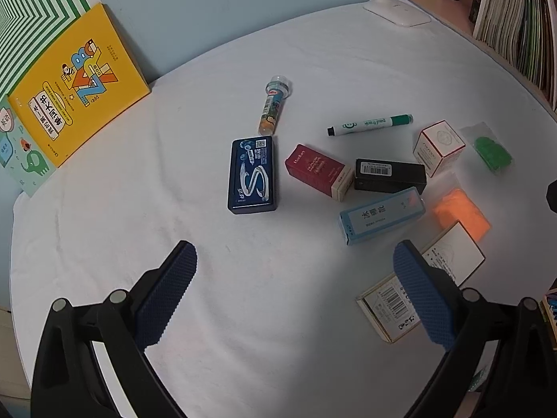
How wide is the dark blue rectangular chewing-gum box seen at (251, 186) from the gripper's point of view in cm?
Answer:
4.9 cm
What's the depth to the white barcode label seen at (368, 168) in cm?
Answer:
23.7 cm
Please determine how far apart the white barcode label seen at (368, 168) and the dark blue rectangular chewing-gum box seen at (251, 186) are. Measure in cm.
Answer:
12.1 cm
